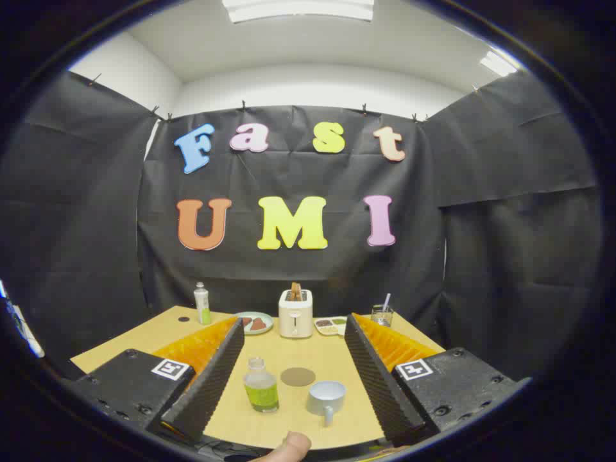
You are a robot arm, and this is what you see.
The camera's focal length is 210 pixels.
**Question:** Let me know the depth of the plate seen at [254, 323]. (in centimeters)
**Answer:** 76.1 cm

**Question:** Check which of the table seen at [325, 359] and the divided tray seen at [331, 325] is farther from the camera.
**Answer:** The divided tray

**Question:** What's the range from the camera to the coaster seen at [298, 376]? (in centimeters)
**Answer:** 42.6 cm

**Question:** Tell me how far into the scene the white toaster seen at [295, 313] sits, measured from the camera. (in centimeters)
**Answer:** 68.3 cm

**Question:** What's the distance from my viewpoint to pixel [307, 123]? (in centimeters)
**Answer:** 110.4 cm

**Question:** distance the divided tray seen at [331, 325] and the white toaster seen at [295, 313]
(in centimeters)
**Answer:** 20.1 cm

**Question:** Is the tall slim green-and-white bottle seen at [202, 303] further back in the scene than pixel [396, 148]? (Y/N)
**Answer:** N

